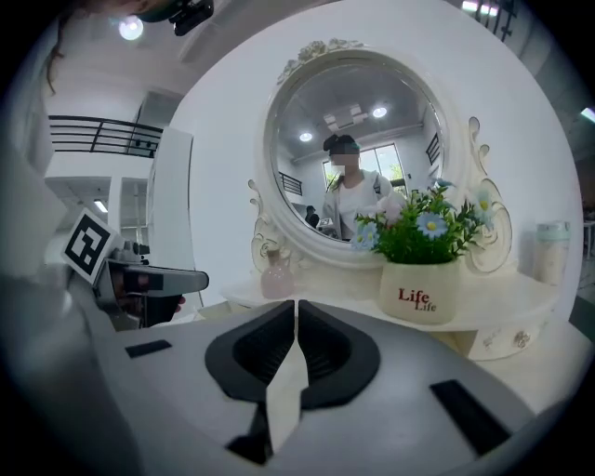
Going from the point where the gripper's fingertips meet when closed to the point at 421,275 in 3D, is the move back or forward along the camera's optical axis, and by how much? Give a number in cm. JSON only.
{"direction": "forward", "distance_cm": 2.8}

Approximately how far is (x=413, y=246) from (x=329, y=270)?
0.194 meters

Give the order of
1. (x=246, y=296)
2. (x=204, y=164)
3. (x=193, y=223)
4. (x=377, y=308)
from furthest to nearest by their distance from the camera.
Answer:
1. (x=193, y=223)
2. (x=204, y=164)
3. (x=246, y=296)
4. (x=377, y=308)

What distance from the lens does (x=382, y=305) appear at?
0.606ft

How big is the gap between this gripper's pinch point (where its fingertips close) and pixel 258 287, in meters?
0.299

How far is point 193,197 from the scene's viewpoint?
794 millimetres

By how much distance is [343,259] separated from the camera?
11.24 inches

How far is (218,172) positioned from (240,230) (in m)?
0.328

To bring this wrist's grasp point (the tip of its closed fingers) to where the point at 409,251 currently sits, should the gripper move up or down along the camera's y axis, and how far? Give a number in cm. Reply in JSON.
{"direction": "up", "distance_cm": 3.1}

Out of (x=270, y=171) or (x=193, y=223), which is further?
(x=193, y=223)

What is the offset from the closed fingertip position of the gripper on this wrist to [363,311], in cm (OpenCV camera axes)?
(11.0, 7.1, 9.1)

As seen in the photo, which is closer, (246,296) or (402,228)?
(402,228)

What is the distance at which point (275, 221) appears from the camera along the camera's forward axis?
373 mm

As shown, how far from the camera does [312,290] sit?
31.7cm

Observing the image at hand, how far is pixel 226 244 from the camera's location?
0.591 meters

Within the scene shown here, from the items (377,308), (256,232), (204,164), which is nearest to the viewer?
(377,308)

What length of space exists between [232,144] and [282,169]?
342mm

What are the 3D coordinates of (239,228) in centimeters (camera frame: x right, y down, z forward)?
(-23.1, -2.5, 52.8)

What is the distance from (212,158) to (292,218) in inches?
25.43

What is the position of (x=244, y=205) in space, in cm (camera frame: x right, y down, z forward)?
(-19.7, -10.6, 49.7)

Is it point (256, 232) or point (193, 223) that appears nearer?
point (256, 232)

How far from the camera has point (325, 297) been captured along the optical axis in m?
0.272

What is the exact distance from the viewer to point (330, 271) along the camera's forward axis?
31.3cm

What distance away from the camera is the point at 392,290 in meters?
0.165

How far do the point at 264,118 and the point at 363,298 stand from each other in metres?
0.556

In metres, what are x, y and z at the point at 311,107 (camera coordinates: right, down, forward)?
(0.040, -0.376, 0.333)
